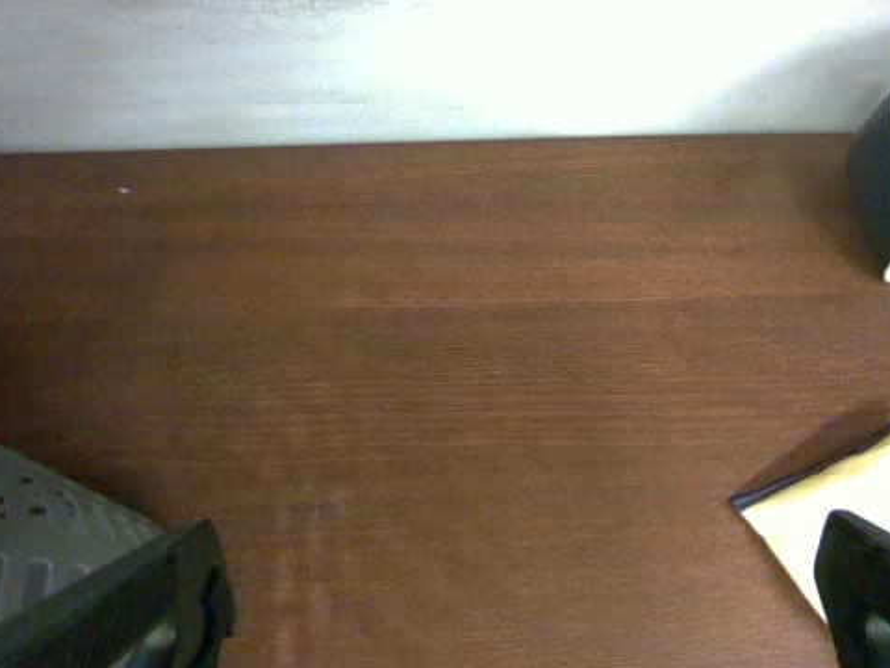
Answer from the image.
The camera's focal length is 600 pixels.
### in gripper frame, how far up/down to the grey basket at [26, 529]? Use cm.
Down: 8.7cm

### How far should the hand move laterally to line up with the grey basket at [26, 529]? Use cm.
Left: 18.1cm

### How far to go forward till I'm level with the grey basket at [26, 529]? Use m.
~0.093m

